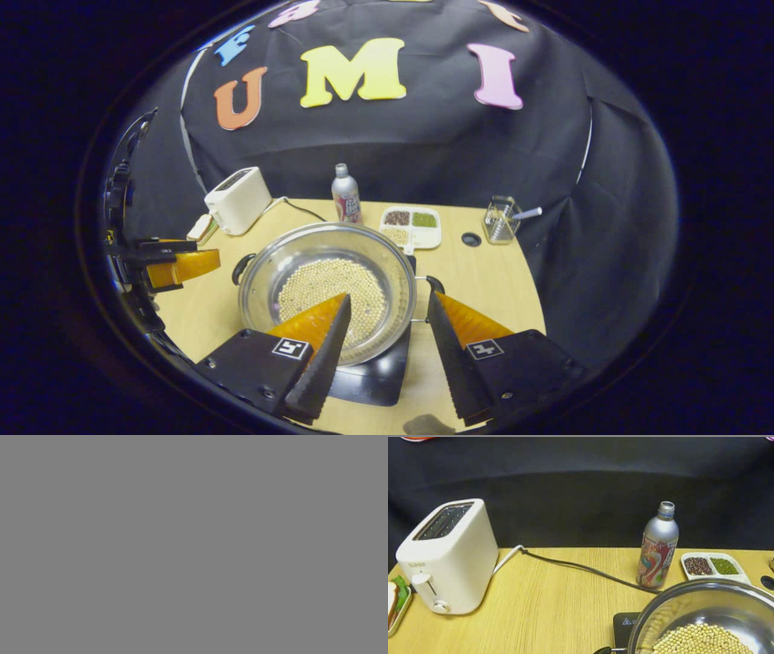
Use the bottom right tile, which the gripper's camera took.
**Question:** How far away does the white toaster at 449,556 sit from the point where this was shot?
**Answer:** Around 317 mm.

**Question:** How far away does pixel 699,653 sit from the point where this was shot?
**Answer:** Around 257 mm.

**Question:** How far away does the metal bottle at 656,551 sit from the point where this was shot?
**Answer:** Around 387 mm.

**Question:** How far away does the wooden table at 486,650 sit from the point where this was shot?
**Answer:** Around 323 mm.

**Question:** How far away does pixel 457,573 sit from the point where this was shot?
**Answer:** Around 336 mm.

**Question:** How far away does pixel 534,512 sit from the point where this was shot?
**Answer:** Around 578 mm.

